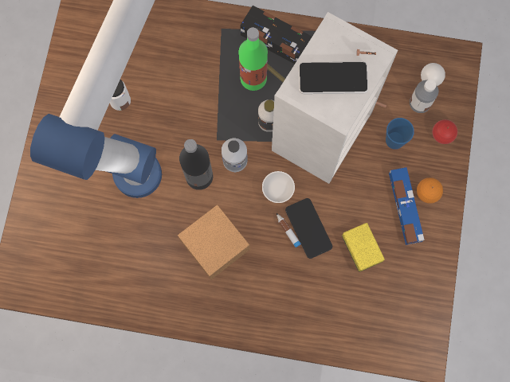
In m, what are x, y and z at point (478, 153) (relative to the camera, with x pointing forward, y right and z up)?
(3.063, 0.858, 0.142)

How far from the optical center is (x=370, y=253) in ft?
6.957

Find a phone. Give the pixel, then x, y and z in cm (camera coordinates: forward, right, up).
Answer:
(308, 228), at (216.6, 14.6, -10.1)

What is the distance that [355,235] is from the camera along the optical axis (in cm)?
213.2

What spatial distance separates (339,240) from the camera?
216.6 cm

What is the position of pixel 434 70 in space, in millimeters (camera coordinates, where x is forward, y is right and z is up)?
(2209, 498, 334)

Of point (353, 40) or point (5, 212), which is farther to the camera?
point (5, 212)

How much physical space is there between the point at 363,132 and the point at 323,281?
0.435m

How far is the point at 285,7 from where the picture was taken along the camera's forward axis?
10.537ft

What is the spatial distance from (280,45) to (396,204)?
54.7 centimetres

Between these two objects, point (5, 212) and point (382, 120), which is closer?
point (382, 120)

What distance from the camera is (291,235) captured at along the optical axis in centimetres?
215.2

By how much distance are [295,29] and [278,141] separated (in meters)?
0.350

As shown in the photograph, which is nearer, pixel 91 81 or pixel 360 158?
pixel 91 81

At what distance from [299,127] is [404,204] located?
1.404ft

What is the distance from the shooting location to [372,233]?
217.0 centimetres

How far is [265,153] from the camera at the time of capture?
2.224 m

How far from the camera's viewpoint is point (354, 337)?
2105 mm
